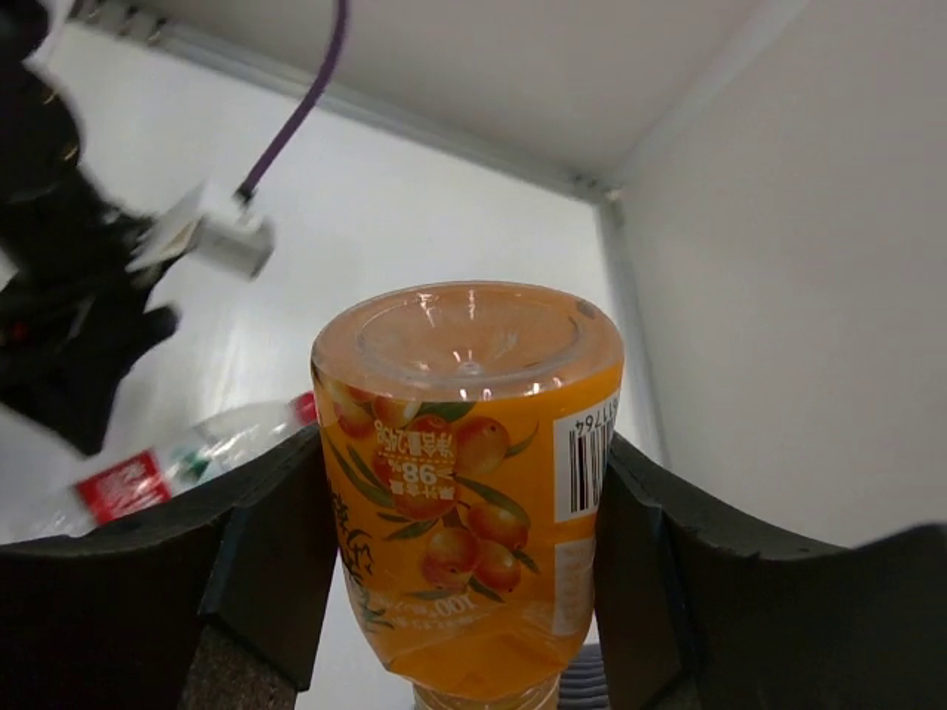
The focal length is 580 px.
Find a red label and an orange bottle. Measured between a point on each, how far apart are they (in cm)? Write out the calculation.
Red label: pixel (129, 487), depth ≈ 40.8 cm
Orange bottle: pixel (468, 395), depth ≈ 9.0 cm
Offset in the image plane ≈ 26.6 cm
Depth offset = 40.8 - 9.0 = 31.8 cm
Straight-line distance = √(offset in the image plane² + depth offset²) = √(26.6² + 31.8²) = 41.5 cm
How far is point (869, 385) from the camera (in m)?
0.537
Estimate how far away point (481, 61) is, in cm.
76.3
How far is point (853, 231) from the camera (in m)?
0.579
